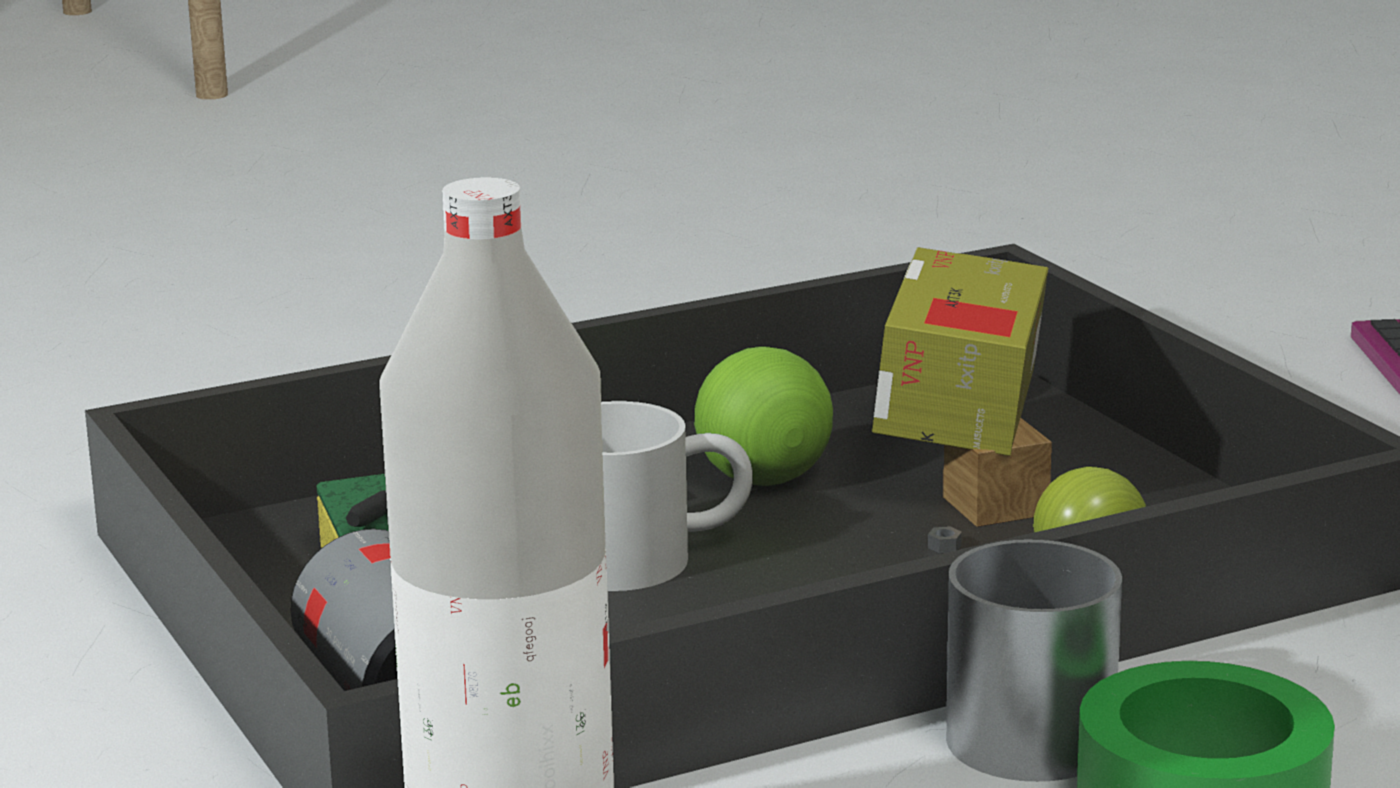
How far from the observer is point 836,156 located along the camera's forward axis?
2220 millimetres

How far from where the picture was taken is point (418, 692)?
3.693 ft

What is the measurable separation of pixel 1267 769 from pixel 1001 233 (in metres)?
0.896

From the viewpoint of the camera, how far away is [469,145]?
2269 millimetres

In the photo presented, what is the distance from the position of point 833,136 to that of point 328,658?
106.7 centimetres

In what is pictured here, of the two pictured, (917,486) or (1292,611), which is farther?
(917,486)

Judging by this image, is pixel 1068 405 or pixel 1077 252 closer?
pixel 1068 405

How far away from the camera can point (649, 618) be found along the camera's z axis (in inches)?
56.11

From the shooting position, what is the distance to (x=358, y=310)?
189.1 cm

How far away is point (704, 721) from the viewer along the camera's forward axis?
1.273 metres

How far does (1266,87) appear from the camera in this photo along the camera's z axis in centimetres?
239.6

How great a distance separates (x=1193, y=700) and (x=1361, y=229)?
0.845m

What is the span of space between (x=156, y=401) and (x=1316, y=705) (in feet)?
2.168

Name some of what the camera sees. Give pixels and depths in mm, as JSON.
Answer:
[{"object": "mug", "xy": [1027, 654], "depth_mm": 1242}, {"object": "nut", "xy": [944, 539], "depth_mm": 1491}]

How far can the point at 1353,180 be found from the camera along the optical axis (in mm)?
2134

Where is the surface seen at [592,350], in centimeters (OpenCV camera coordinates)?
(-6.3, -2.6, 163.4)

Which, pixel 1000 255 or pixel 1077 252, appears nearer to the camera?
pixel 1000 255

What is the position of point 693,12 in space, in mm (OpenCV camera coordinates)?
(-6, -371, 2695)
